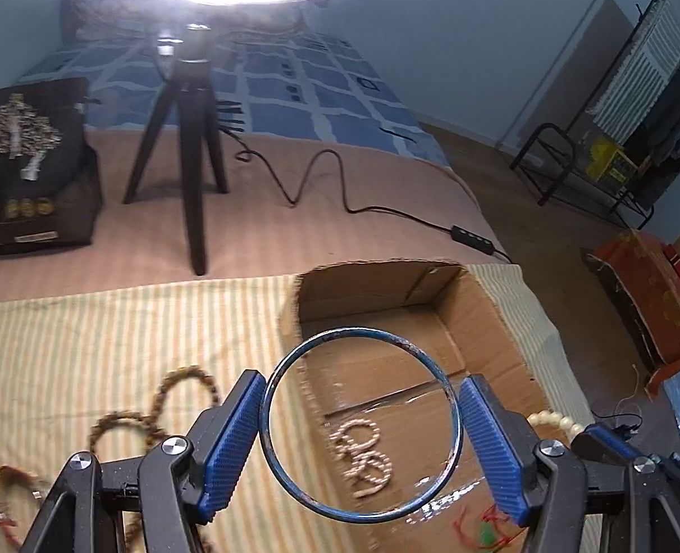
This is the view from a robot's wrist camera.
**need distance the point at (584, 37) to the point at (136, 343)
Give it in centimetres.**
231.5

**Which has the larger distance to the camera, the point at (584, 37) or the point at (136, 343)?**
point at (584, 37)

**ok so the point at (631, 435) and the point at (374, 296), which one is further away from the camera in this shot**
point at (631, 435)

